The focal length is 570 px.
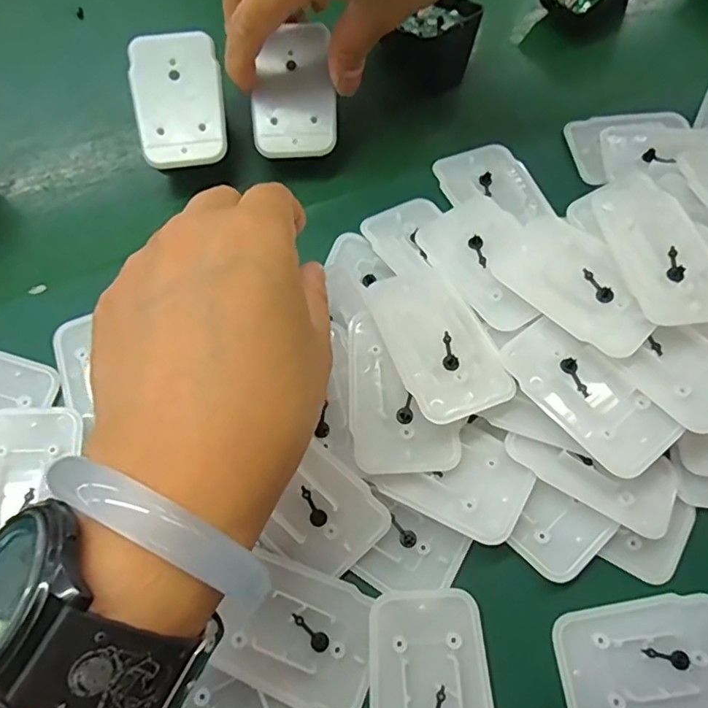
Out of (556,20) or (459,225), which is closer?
(459,225)

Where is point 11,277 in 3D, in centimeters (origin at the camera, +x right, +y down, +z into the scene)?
(-17.4, -3.9, 29.2)

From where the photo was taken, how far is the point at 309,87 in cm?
29.8

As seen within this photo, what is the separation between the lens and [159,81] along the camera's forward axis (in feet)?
0.953

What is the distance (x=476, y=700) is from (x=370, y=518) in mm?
75

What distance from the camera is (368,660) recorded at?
0.213m

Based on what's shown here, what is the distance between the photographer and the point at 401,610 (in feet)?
0.723

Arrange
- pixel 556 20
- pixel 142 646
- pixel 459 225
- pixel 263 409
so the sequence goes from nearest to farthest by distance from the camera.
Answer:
pixel 142 646 → pixel 263 409 → pixel 459 225 → pixel 556 20

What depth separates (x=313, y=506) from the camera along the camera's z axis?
224 millimetres

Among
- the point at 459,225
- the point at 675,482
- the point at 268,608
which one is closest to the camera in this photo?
the point at 268,608

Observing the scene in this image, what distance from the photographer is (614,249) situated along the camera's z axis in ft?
0.778

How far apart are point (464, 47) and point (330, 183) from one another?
0.354 feet

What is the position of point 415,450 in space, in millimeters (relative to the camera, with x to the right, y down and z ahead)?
(25, 39, 230)

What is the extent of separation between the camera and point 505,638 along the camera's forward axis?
0.717ft

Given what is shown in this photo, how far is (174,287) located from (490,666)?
0.179 metres

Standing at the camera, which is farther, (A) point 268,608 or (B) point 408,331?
(B) point 408,331

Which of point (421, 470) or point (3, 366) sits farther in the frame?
point (3, 366)

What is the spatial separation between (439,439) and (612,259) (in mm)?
103

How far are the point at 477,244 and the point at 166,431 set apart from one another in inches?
6.82

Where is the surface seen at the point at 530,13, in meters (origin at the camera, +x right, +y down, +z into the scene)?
(0.107, -0.207, 0.348)

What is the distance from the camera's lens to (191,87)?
293 mm

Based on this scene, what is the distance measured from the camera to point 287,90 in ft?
0.979

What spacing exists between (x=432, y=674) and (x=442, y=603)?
0.082ft
